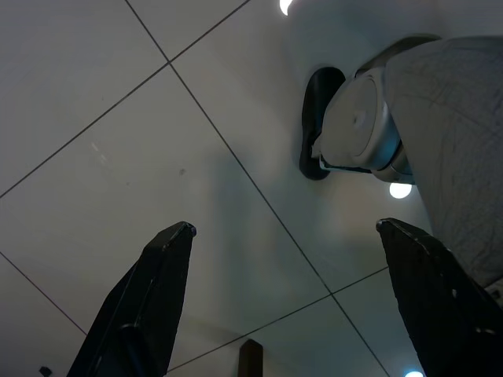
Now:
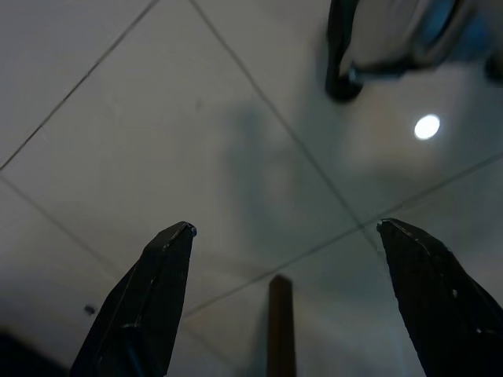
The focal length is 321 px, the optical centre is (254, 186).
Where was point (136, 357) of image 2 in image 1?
on the gripper
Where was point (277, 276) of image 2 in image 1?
[248, 341]
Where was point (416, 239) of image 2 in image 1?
on the gripper
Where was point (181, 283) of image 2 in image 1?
on the gripper
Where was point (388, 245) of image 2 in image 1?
on the gripper
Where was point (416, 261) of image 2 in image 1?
on the gripper
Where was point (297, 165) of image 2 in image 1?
[271, 234]
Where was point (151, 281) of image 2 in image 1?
on the gripper
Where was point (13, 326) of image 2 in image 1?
out of view
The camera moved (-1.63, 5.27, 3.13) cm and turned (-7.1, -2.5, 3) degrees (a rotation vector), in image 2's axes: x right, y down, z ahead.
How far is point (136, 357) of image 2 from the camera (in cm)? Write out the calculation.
Same point in image 1: it moves with the camera, so can't triangulate
Depth ≈ 6.9 cm
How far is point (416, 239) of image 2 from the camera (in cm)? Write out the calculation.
Same point in image 1: it moves with the camera, so can't triangulate
Depth ≈ 8.9 cm
